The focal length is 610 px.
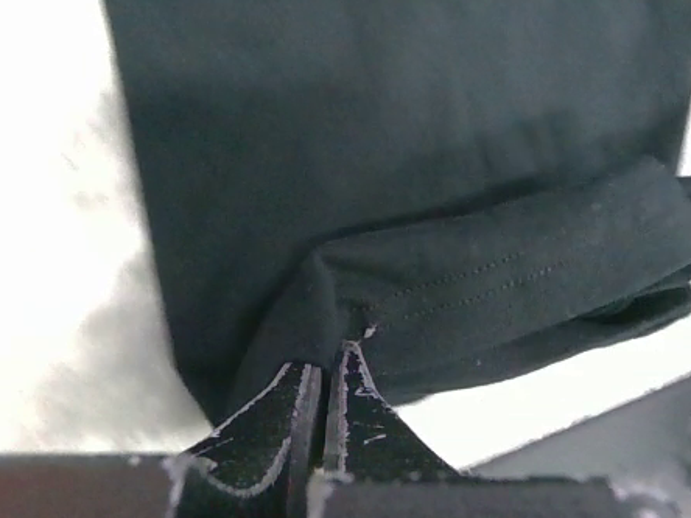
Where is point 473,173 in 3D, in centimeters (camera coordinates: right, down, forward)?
(4.2, -2.8, 20.1)

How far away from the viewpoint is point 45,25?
0.129 meters

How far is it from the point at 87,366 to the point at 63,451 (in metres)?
0.024

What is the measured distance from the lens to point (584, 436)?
287 millimetres

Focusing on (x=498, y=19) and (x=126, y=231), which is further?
(x=498, y=19)

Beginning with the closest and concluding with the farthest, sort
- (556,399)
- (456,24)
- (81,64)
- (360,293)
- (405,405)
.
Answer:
(81,64), (360,293), (456,24), (405,405), (556,399)

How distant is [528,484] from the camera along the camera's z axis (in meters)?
0.032

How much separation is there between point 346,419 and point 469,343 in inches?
3.38

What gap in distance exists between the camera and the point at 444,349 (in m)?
0.170

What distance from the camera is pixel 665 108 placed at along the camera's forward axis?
24.5 cm

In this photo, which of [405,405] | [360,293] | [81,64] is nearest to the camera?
[81,64]

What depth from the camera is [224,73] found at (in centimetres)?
15.1

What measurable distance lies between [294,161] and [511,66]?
8.2 centimetres

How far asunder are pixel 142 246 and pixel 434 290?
7.7 cm

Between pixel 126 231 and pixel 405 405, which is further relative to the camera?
pixel 405 405

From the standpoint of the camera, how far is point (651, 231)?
0.184m

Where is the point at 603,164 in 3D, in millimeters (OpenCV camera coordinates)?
(99, -37, 233)

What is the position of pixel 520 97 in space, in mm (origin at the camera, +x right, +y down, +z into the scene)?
(58, -54, 203)

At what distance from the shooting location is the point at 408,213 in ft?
0.628

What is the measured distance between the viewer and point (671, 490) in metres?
0.356

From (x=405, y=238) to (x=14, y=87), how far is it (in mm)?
101

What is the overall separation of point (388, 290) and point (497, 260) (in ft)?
0.111

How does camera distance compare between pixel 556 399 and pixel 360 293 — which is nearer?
pixel 360 293
